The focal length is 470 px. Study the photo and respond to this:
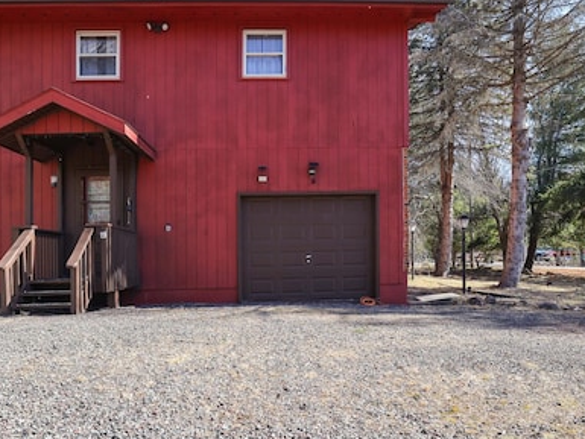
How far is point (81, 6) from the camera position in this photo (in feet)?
27.1

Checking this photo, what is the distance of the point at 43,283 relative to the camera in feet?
23.6

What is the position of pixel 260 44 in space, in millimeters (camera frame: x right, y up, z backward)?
(-593, 3284, -8852)

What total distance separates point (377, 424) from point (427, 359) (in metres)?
1.65

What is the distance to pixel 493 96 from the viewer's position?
13364mm

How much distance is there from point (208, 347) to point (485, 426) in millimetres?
2785

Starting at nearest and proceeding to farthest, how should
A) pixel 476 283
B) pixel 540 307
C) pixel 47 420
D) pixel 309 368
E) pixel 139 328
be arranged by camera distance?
pixel 47 420
pixel 309 368
pixel 139 328
pixel 540 307
pixel 476 283

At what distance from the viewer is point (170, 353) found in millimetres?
4464

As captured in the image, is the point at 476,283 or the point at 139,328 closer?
the point at 139,328

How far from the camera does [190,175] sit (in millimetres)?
8617

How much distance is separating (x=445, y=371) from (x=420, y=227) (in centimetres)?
2226

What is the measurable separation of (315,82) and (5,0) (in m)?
5.45

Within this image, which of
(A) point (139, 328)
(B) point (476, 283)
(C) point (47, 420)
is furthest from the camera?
(B) point (476, 283)

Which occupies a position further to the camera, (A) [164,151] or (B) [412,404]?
(A) [164,151]

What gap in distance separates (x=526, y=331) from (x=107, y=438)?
4.98 meters

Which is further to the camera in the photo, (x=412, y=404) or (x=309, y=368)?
(x=309, y=368)

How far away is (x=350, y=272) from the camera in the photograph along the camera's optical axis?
8751mm

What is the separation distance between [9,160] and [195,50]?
3848 millimetres

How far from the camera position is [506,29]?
35.9ft

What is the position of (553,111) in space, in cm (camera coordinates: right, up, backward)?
(1151, 474, -2031)

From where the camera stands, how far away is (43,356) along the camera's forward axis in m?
4.30

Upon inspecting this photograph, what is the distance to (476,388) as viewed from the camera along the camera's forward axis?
348 cm

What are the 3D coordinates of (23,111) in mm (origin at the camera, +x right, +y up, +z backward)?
(-3884, 1558, -6915)
